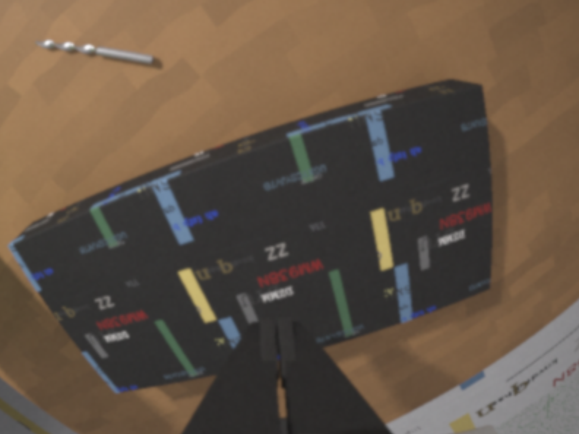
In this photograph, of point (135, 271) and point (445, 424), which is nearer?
point (135, 271)

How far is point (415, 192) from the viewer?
139 millimetres

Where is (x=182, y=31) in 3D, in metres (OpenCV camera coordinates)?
(-0.041, -0.074, 0.127)

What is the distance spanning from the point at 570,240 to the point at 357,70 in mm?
188

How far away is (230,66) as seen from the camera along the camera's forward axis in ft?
0.45

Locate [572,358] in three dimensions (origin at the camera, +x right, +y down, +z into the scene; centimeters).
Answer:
(28.3, 13.2, 26.4)

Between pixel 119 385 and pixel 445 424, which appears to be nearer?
pixel 119 385

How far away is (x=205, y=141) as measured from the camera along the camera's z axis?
0.483 ft

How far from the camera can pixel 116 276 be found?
13.9 cm

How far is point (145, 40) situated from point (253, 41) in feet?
0.14

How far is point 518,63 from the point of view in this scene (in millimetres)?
146

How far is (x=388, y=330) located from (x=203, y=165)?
14.7 cm

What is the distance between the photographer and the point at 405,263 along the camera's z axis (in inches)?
6.00

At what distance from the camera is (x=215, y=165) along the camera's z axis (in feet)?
0.41

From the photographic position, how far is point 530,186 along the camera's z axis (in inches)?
6.90

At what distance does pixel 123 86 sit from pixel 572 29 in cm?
23.0

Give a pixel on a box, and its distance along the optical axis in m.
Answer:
(275, 237), 0.140 m
